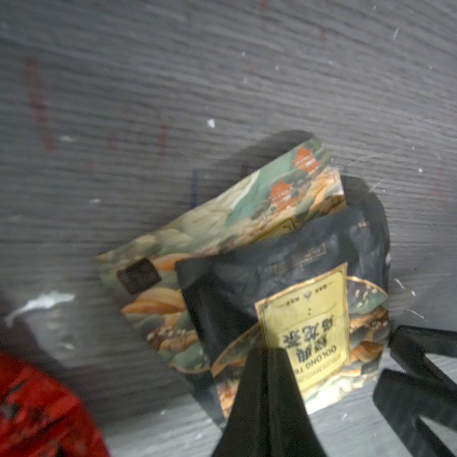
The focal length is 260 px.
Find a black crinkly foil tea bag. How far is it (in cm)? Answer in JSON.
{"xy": [294, 292], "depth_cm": 8.6}
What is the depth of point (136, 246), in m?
0.071
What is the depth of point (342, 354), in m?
0.104
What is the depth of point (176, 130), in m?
0.069
